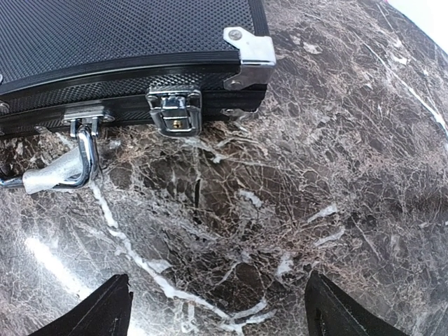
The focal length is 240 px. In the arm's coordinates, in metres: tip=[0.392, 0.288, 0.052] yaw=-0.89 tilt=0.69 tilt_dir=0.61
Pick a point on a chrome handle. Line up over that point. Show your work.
Chrome handle: at (87, 149)
Where the gripper would land: (215, 273)
Error right in the image ~ -0.074 m
Error up in the image ~ 0.069 m
Image right, in the arm's axes = (cos(yaw), sin(yaw)) = (cos(-0.89), sin(-0.89)) = (0.629, -0.777)
Image up, in the arm's axes = (-sin(yaw), cos(yaw)) = (0.777, 0.629)
Move = error right * image right + error up * image up = -0.074 * (0.629, -0.777) + 0.069 * (0.777, 0.629) = (0.007, 0.101) m
Goal = tip + move = (0.392, 0.288) + (0.007, 0.101) = (0.399, 0.389) m
Length of the move = sqrt(0.007**2 + 0.101**2) = 0.101 m
Lined up already (within 0.02 m)? 0.101 >= 0.02, so no
